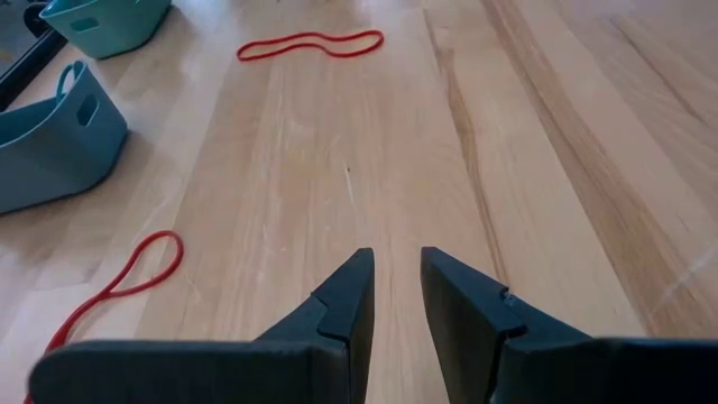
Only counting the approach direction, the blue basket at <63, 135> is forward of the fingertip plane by 15.1 cm.
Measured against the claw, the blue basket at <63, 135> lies left.
